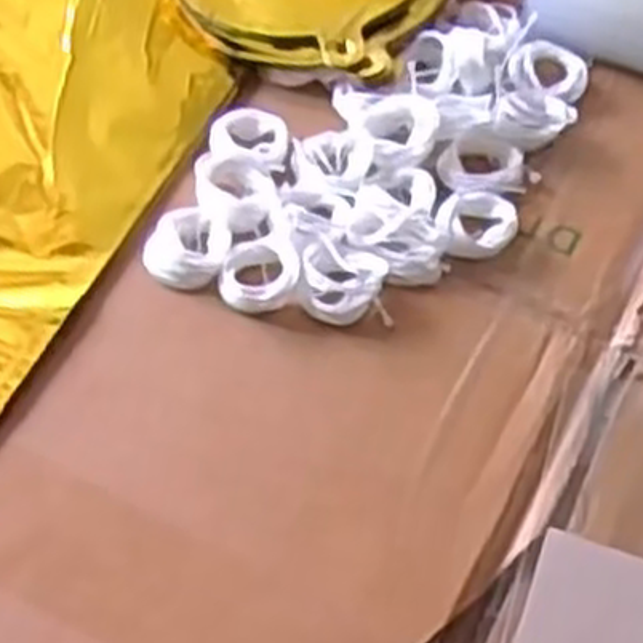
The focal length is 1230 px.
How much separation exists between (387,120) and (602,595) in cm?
18.9

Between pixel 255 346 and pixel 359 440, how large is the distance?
1.90 inches

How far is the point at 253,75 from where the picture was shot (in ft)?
1.580

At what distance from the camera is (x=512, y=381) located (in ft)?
1.321

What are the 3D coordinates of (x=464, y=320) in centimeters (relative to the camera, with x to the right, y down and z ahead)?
(4.8, 0.0, 41.7)

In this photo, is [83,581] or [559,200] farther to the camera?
[559,200]

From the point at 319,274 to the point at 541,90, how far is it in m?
0.129

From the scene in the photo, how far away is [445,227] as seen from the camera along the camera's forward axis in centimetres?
42.6

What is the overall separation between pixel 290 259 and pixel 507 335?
3.03 inches

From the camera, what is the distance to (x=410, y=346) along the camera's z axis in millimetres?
410

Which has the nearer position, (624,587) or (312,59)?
(624,587)

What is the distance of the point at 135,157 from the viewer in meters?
0.446

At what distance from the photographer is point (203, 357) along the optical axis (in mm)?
399

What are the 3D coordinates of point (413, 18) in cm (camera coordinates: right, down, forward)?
(3.5, -11.7, 48.5)

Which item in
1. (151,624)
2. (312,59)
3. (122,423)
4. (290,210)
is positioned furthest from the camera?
(312,59)

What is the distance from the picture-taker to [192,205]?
43.1 cm

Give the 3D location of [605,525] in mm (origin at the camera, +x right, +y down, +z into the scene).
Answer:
(86, 62, 373)

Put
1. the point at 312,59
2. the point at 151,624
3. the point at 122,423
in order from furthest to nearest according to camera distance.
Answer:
the point at 312,59
the point at 122,423
the point at 151,624

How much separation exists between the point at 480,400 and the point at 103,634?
0.459ft

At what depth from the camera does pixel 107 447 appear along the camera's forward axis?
1.241ft

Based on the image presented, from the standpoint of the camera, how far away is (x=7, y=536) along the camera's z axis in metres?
0.360

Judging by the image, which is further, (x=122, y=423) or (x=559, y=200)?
(x=559, y=200)

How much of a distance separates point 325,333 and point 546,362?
0.241 feet
